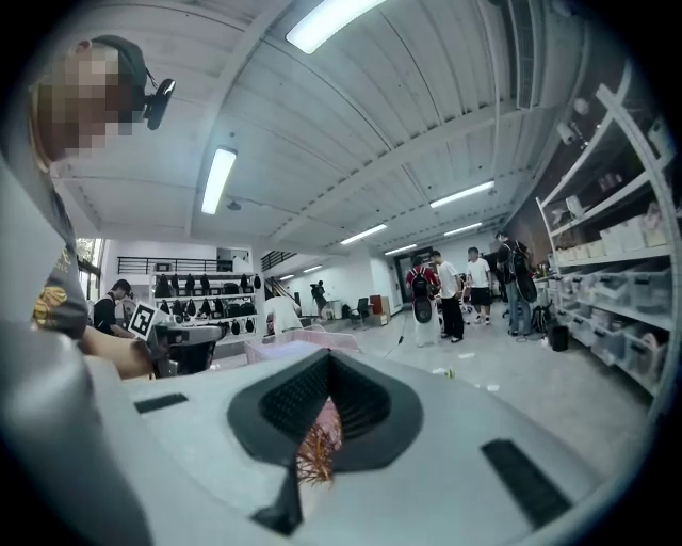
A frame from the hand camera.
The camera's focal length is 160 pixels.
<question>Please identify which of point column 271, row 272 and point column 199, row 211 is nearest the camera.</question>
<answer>point column 199, row 211</answer>
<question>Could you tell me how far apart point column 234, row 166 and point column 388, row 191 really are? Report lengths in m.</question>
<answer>2.52</answer>
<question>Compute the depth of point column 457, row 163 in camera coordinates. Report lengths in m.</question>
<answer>1.92</answer>
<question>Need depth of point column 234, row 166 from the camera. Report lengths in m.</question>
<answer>1.64</answer>
